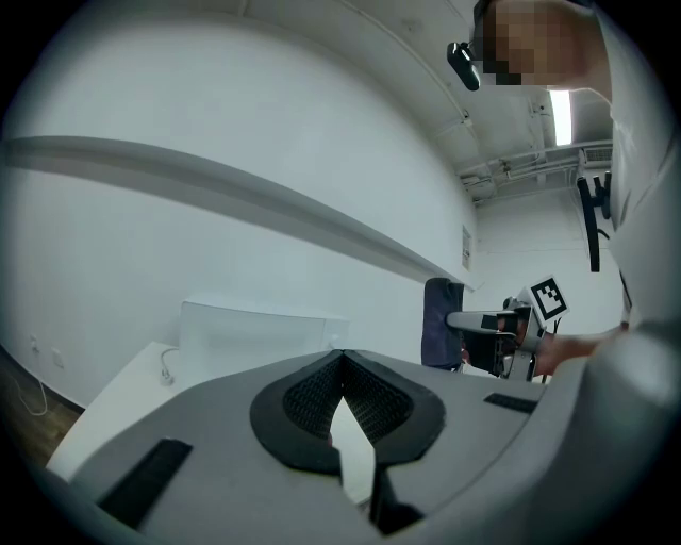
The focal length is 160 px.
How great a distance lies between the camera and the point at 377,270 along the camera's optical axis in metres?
1.124

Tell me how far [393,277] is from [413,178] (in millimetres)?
849

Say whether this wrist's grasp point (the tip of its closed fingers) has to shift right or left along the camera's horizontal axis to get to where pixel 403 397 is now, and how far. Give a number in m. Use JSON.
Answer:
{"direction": "right", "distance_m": 0.018}

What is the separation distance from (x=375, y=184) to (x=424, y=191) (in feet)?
2.116

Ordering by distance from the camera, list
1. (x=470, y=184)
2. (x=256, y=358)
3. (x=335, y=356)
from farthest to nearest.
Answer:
(x=470, y=184) > (x=256, y=358) > (x=335, y=356)

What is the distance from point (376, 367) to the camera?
0.081 meters

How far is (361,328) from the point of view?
1042mm

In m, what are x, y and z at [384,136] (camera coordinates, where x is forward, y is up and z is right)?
(0.995, 1.034, 0.329)

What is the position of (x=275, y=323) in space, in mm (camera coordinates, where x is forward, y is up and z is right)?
(372, -128, -165)

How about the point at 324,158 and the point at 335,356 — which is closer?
the point at 335,356

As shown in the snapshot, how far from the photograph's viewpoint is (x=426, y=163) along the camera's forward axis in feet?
4.344

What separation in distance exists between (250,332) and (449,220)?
6.480ft

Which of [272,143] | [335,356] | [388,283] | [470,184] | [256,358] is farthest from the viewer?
[470,184]

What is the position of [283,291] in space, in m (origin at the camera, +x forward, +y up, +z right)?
(0.777, -0.098, -0.291)

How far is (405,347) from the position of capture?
1324 mm

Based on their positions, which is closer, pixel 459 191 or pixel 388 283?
pixel 388 283

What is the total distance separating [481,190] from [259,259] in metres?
3.207

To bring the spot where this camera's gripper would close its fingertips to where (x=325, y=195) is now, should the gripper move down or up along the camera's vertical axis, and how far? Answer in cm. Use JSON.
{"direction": "up", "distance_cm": 42.2}

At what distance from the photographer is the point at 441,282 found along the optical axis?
0.237 m

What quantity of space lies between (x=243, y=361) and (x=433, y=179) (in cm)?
197.3

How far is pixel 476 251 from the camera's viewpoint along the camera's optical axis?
2.164 m

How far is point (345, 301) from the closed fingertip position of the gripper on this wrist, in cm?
87.7

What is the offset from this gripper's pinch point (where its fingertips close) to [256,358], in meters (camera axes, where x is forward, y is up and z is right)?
(0.233, -0.161, -0.217)

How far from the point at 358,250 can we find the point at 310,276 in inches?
14.45

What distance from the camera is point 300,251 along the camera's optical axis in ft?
2.721

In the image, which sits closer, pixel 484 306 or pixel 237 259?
pixel 237 259

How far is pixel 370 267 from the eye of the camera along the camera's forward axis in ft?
3.588
